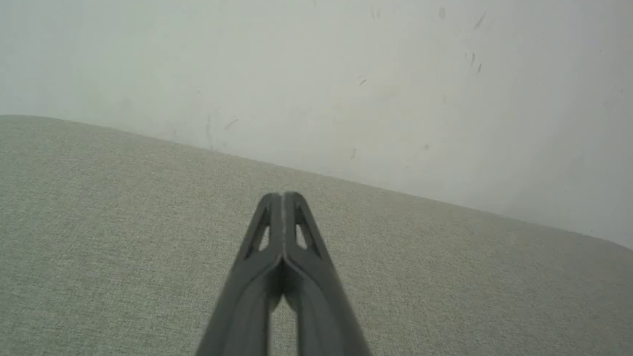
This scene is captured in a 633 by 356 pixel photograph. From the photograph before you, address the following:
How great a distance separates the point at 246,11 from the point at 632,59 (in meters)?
0.64

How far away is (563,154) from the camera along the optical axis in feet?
2.23

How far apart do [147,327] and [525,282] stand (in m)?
0.33

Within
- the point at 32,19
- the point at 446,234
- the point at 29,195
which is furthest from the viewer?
the point at 32,19

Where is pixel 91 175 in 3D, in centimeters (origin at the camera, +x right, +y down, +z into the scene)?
(-22.7, -0.2, 34.4)

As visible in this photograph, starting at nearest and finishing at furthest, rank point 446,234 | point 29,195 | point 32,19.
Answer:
point 29,195
point 446,234
point 32,19

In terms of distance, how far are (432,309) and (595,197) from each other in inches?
25.32

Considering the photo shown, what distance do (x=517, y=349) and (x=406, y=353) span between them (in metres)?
0.10

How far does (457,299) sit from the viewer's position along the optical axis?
1.017 ft

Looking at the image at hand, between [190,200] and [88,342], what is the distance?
16.2cm

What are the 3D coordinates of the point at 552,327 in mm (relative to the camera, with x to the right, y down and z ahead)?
(195, 124, 310)

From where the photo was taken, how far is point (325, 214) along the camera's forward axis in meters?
0.38

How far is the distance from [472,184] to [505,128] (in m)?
0.12

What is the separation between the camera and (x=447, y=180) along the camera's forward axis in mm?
697

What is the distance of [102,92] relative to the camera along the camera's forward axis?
0.58 m

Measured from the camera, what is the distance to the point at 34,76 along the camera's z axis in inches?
21.85

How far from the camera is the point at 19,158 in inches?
13.52

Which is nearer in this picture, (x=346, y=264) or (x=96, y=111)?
(x=346, y=264)

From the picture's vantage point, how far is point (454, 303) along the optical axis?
30.6 cm

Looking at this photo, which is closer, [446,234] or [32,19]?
[446,234]

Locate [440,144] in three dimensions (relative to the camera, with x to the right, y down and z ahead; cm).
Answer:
(22.2, -6.0, 65.9)

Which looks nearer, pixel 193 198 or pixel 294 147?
pixel 193 198

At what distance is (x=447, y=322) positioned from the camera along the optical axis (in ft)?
0.94
